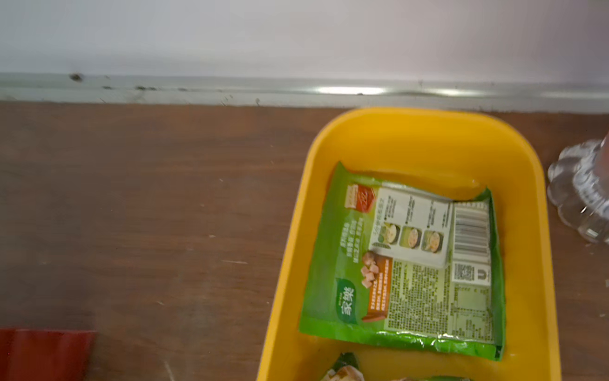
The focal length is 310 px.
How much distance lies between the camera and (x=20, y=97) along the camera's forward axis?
16.90 inches

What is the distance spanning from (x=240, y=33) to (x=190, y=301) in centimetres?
23.8

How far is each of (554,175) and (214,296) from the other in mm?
310

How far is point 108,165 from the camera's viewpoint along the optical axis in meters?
0.362

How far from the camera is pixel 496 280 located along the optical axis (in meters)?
0.209

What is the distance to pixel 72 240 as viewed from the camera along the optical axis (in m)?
0.327

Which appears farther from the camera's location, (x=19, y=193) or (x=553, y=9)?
(x=19, y=193)

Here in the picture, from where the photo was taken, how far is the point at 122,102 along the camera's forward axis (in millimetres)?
397

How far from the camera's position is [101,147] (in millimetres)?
375

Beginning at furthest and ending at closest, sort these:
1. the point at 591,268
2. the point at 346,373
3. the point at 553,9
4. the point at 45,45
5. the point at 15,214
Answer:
the point at 45,45 → the point at 15,214 → the point at 553,9 → the point at 591,268 → the point at 346,373

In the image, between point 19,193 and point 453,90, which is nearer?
point 453,90

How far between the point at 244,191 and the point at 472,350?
230mm

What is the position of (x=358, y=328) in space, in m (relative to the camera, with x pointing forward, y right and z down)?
(0.213, 0.040, 0.092)

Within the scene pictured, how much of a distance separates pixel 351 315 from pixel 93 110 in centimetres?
36.1

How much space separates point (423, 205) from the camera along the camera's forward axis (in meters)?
0.244

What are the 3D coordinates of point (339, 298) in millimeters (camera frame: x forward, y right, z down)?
(220, 26, 74)

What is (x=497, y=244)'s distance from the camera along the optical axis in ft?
0.711

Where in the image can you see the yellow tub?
(289, 275)
